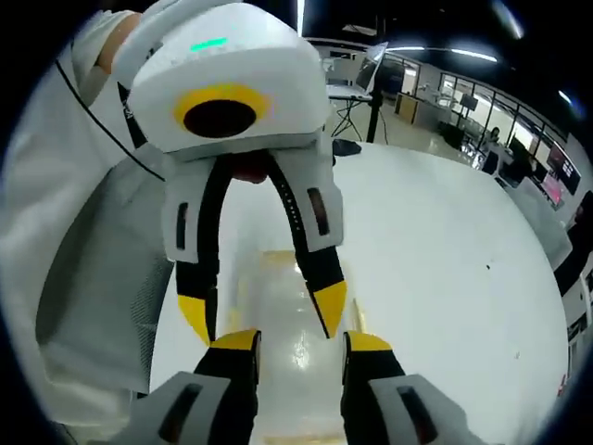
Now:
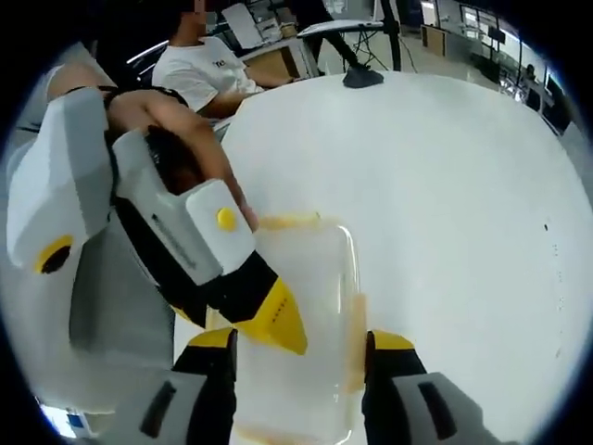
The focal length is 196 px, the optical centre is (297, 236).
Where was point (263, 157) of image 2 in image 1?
[256, 201]
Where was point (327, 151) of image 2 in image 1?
hidden
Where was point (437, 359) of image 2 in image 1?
[412, 365]
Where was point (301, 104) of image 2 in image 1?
hidden
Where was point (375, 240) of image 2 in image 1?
[354, 279]
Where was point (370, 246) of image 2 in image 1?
[350, 283]
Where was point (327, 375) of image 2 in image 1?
[324, 388]
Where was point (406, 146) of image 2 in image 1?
[376, 209]
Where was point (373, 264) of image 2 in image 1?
[354, 297]
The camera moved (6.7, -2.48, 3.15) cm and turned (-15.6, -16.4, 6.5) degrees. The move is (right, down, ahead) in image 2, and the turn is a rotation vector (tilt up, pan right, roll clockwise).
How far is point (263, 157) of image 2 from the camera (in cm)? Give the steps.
Same point in image 1: (256, 201)
Lens distortion: too large to triangulate
Estimated depth ~ 30.6 cm
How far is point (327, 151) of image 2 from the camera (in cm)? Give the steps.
Same point in image 1: hidden, so can't triangulate
Estimated depth ~ 26.8 cm
